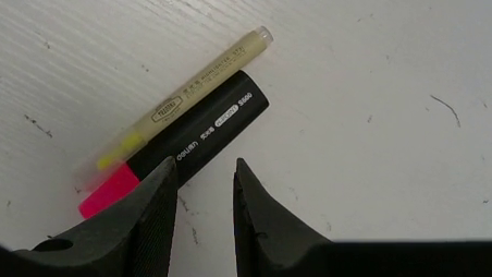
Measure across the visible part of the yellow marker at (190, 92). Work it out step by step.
True size ≈ 12.2 cm
Opposite edges: (76, 185), (267, 30)
Size in the image = √((267 − 76)² + (185 − 30)²) = 246 px
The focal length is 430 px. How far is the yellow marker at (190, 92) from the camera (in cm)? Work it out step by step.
Distance = focal length × true size ÷ size in the image = 430 × 12.2 ÷ 246 = 21.3 cm
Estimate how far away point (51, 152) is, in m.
0.208
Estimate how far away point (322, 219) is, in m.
0.244
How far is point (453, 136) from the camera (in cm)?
25.1
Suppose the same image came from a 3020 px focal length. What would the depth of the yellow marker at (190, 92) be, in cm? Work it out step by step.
Distance = focal length × true size ÷ size in the image = 3020 × 12.2 ÷ 246 = 149.8 cm
